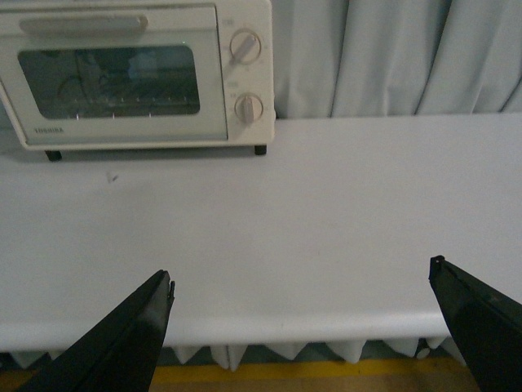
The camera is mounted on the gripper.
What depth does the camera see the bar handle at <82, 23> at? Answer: Around 39.9 cm
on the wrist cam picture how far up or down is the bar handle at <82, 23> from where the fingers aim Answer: 6.0 cm up
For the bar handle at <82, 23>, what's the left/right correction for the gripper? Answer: 23.1 cm to the left
